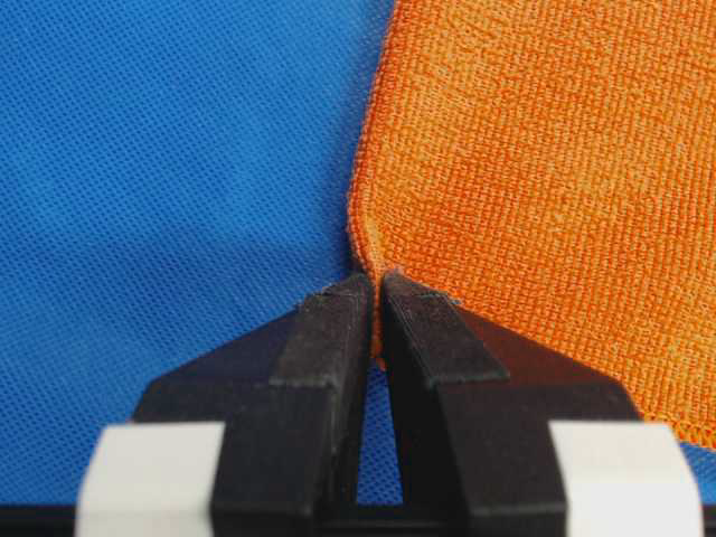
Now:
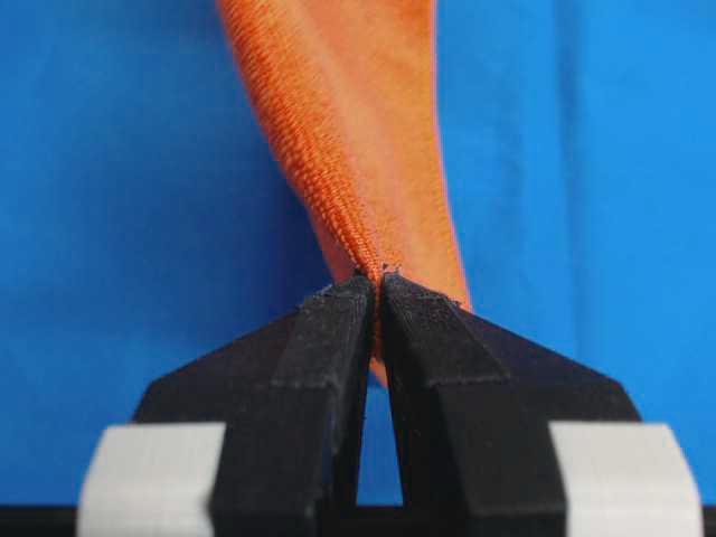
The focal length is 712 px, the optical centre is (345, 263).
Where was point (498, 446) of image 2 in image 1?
on the gripper
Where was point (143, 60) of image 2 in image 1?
out of view
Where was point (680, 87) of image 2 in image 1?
out of view
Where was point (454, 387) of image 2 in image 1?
on the gripper
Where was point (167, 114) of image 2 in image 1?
out of view
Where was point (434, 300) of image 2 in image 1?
on the gripper
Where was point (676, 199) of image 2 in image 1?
out of view
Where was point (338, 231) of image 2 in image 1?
moved
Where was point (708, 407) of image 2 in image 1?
out of view
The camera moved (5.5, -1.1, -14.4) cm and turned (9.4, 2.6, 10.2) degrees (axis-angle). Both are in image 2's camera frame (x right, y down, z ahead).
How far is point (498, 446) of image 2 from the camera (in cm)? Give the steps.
Match in image 1: it moves with the camera, so can't triangulate
Estimated depth ≈ 8.4 cm
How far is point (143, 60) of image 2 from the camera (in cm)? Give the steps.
Match in image 1: out of view, so can't triangulate
Estimated depth ≈ 34.6 cm
